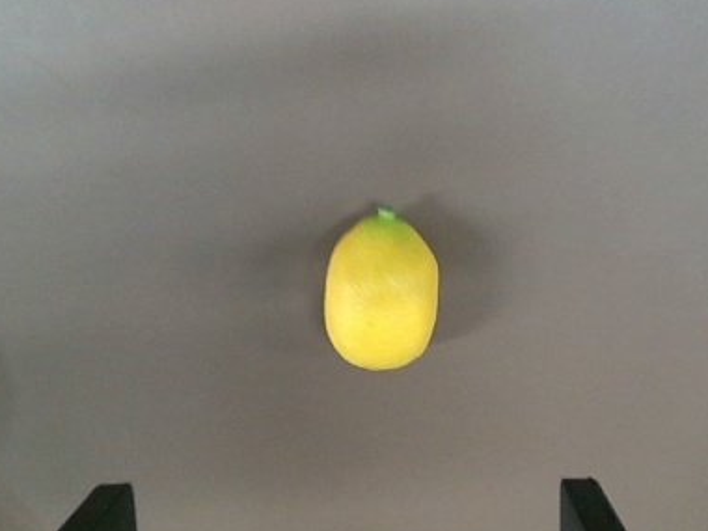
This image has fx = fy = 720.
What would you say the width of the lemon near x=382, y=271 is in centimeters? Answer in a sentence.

The width of the lemon near x=382, y=271 is 5.8 centimeters.

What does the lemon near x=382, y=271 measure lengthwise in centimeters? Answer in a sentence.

Measured along its longest side, the lemon near x=382, y=271 is about 8.6 centimeters.

